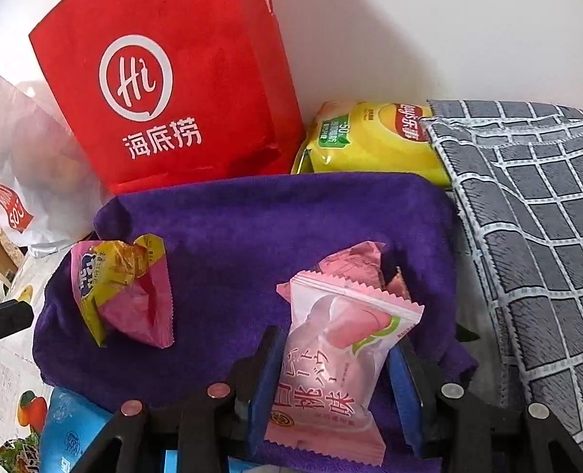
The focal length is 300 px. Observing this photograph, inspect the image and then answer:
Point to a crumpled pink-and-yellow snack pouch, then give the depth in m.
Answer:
[124, 289], 0.197 m

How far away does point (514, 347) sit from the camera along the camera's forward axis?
0.108 m

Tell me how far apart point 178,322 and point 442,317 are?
18.4 cm

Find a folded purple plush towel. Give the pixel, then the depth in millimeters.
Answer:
[252, 229], 257 millimeters

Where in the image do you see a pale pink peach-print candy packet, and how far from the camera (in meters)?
[336,364], 0.095 meters

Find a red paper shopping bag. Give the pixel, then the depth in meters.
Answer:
(169, 60), 0.187 meters

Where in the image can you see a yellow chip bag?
[367,142]

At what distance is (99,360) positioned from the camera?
7.92 inches

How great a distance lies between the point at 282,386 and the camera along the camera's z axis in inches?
3.83

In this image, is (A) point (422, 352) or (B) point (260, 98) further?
(B) point (260, 98)

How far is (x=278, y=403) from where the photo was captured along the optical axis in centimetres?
9.6

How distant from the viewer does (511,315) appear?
0.114m

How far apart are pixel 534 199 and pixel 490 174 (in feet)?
0.183

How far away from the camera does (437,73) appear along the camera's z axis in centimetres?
26.8

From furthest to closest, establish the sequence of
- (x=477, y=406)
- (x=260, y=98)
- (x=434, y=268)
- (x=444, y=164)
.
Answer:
(x=260, y=98)
(x=444, y=164)
(x=434, y=268)
(x=477, y=406)

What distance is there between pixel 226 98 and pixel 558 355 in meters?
0.271

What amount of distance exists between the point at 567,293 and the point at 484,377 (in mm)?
77

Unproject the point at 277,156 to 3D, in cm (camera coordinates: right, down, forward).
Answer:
(-1.3, -6.9, 25.0)

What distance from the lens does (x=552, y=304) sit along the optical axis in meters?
0.113

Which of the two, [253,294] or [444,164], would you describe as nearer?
[444,164]

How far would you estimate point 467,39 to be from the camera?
0.750 ft

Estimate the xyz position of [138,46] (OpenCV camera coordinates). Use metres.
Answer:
(-0.126, -0.150, 0.177)
